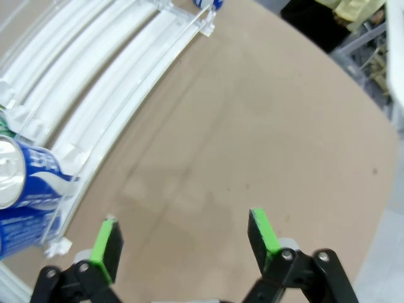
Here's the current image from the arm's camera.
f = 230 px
Quick one: depth of the point at (335, 156)?
(A) 289 mm
(B) 477 mm
Answer: A
Is the point at (210, 227) out past 100 mm from the camera?
(A) Yes
(B) No
Answer: A
How far off is the point at (178, 159) from whoever took this picture?
(A) 2728 mm
(B) 286 mm
(C) 1287 mm
(D) 607 mm
Answer: B
What distance separates the point at (279, 180) from the camera?
(A) 53 mm
(B) 93 mm
(C) 163 mm
(D) 284 mm
Answer: D
Under 200 mm from the camera, the point at (378, 243)?
(A) No
(B) Yes
Answer: A
What distance is the point at (160, 167) from the camera at?
(A) 118 mm
(B) 184 mm
(C) 285 mm
Answer: C
At what distance from the camera does the point at (221, 139) appear?
(A) 291 mm
(B) 600 mm
Answer: A
